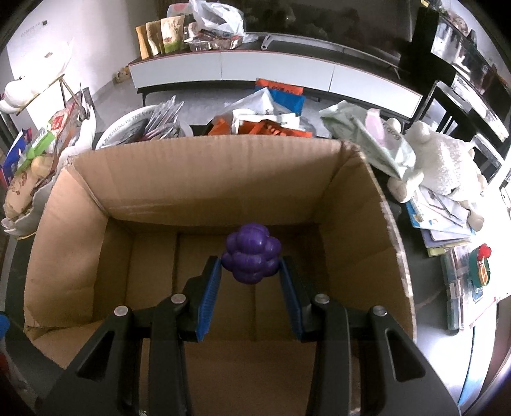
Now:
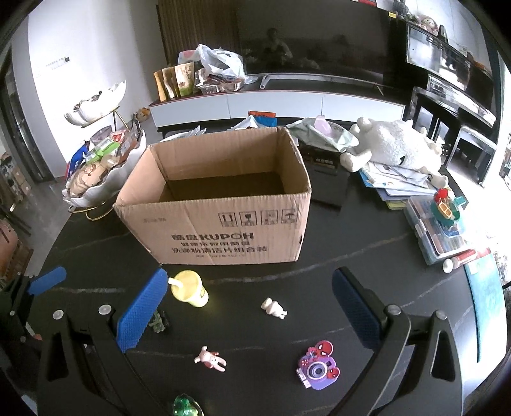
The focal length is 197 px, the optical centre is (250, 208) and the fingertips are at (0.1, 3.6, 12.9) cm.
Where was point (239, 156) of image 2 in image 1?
[243, 194]
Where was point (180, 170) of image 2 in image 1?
[127, 207]
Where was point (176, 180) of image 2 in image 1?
[124, 220]
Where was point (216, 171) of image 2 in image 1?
[194, 216]
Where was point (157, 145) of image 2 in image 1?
[79, 159]
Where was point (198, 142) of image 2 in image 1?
[151, 157]
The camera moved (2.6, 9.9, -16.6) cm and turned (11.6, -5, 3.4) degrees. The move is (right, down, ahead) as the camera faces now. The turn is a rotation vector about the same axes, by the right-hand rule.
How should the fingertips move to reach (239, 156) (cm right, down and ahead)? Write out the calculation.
Match in image 1: (243, 194)
Lens distortion: small
Corrected for the turn = (243, 194) rotated by (-11.6, 5, -3.4) degrees = (261, 234)
Disparity in y = 234 - 156 = 78 px
Pixels from centre = 234 - 208 = 26 px
Depth = (focal length * move down - pixels from centre * move ahead) / disparity = (197 * 9.9 - 26 * (-16.6)) / 78 = (1950.3 - (-431.6)) / 78 = 2381.9 / 78 = 30.5 cm
Right of the camera ~ -1.8 cm
Down from the camera ~ -8.2 cm
From the fingertips = (right, down, depth) - fingertips = (-1.8, -8.2, 30.5) - (0.1, 3.6, 12.9) = (-1.9, -11.8, 17.6) cm
Between the fingers? no
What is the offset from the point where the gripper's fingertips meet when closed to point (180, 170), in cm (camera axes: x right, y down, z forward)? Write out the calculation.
Match in image 1: (127, 207)
Lens distortion: significant, but it mostly cancels in the depth
Corrected for the turn = (127, 207) rotated by (-11.6, 5, -3.4) degrees = (149, 253)
Disparity in y = 253 - 170 = 83 px
Pixels from centre = 253 - 208 = 45 px
Depth = (focal length * move down - pixels from centre * move ahead) / disparity = (197 * 9.9 - 45 * (-16.6)) / 83 = (1950.3 - (-747)) / 83 = 2697.3 / 83 = 32.5 cm
Right of the camera ~ -12.3 cm
Down from the camera ~ -6.6 cm
From the fingertips = (right, down, depth) - fingertips = (-12.3, -6.6, 32.5) - (0.1, 3.6, 12.9) = (-12.4, -10.2, 19.6) cm
Between the fingers? no
